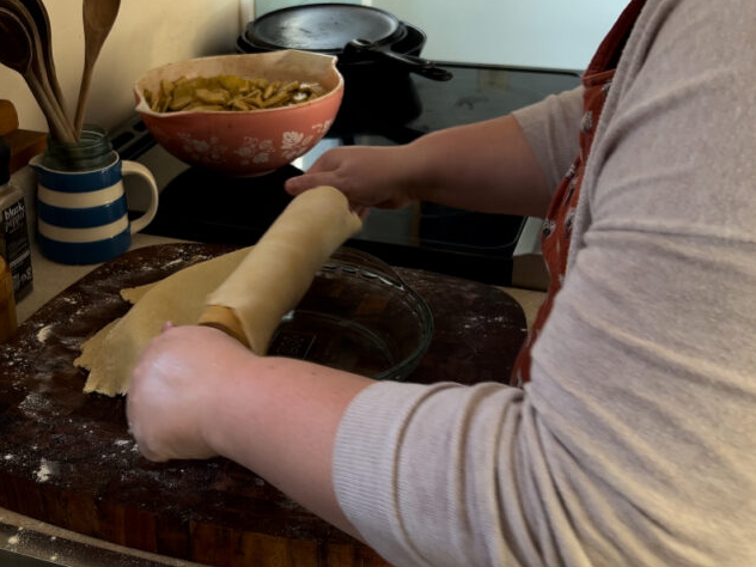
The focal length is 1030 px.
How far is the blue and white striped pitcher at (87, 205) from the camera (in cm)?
117.8
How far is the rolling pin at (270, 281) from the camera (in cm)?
91.4
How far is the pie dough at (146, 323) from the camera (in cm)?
98.3
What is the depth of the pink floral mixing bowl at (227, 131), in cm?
128.1
